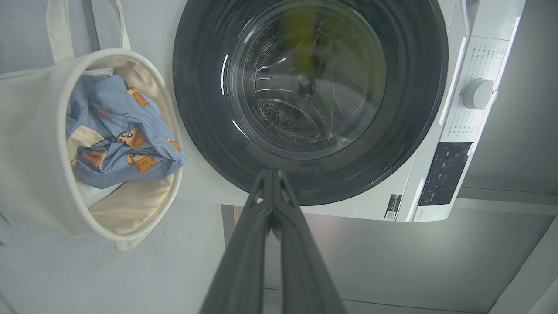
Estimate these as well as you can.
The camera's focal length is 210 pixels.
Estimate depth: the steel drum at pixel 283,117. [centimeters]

The depth is 46.2 cm.

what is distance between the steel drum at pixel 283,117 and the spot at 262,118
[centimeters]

Estimated: 4.7 cm.

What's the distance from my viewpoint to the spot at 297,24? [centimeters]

Approximately 38.9 cm.

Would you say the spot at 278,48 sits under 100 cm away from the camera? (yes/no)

yes

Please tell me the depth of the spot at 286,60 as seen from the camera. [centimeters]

The camera is 42.8 cm from the spot at 286,60.

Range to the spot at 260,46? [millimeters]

Close to 408 mm.

